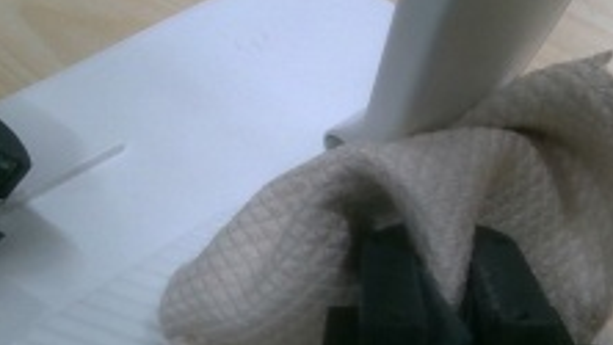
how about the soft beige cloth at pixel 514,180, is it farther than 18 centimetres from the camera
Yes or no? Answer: No.
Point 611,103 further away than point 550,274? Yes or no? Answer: No.
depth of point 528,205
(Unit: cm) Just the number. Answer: 10.7
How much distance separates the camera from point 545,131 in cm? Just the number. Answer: 10.0
